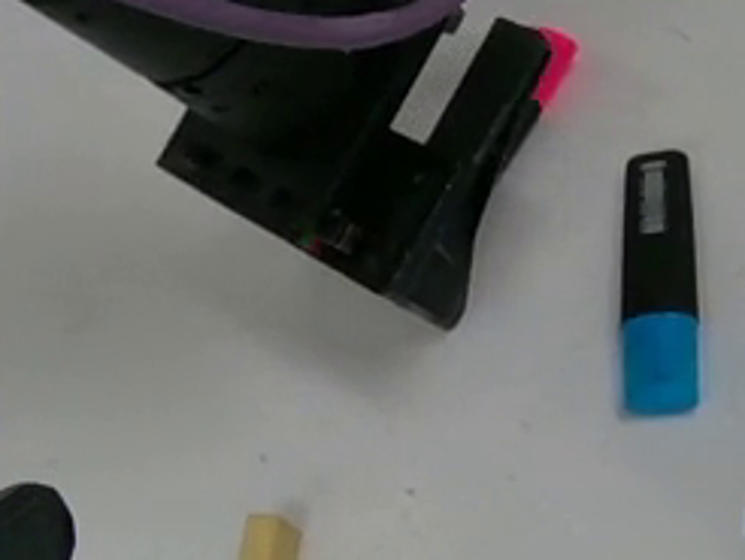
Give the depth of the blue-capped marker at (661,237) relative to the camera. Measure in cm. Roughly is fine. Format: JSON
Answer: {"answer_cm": 43}
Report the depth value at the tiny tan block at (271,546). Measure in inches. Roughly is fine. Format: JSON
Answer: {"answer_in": 17}
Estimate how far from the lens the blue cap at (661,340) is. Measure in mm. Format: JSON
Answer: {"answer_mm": 410}
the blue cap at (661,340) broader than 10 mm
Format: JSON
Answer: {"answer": true}
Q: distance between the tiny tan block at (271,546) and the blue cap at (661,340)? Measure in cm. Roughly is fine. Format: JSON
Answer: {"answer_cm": 15}
